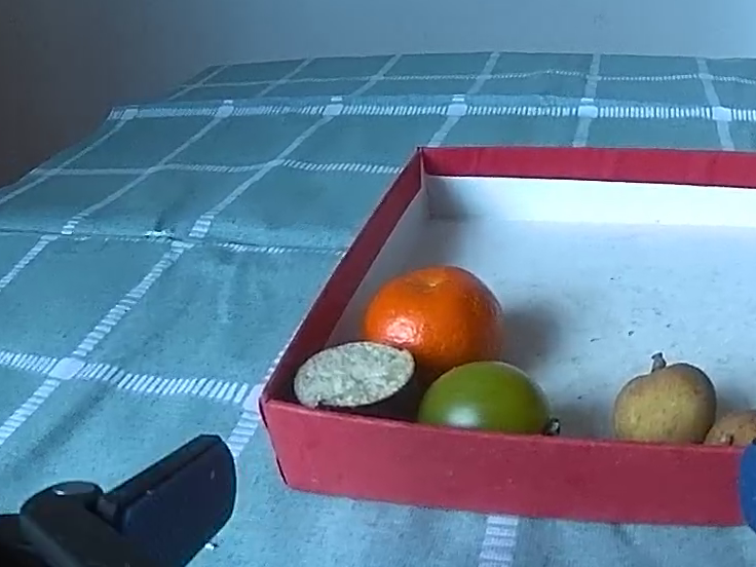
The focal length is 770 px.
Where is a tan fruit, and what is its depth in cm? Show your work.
Pixel: (667, 405)
Edges: (619, 395), (715, 402)
Span in the image = √((715 − 619)² + (402 − 395)²) = 96 px
Physical span ≈ 2.7 cm
Distance from the camera = focal length × physical span ÷ span in the image = 770 × 2.7 ÷ 96 = 21.7 cm
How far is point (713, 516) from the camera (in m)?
0.185
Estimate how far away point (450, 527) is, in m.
0.197
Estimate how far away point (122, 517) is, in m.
0.090
